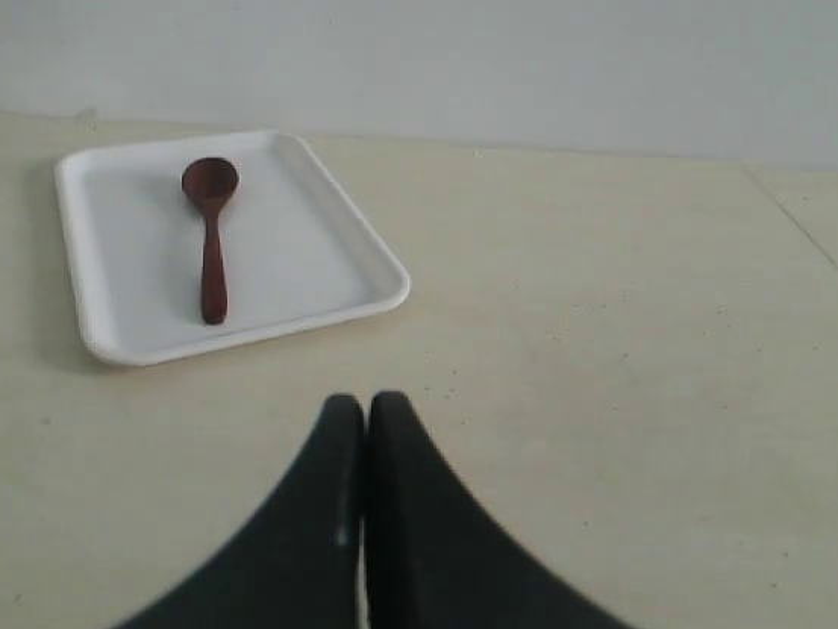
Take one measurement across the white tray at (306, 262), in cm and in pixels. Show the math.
Real span ≈ 19.9 cm
Opposite edges: (70, 265), (362, 215)
Apparent span = √((362 - 70)² + (265 - 215)²) = 296 px
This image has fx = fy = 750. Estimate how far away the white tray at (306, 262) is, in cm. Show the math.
Distance from the camera = focal length × real span / apparent span = 750 × 19.9 / 296 = 50.4 cm
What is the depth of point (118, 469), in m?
0.352
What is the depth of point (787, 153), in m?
0.692
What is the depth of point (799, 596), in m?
0.322
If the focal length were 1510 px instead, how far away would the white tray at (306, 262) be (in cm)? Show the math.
Distance from the camera = focal length × real span / apparent span = 1510 × 19.9 / 296 = 101.5 cm
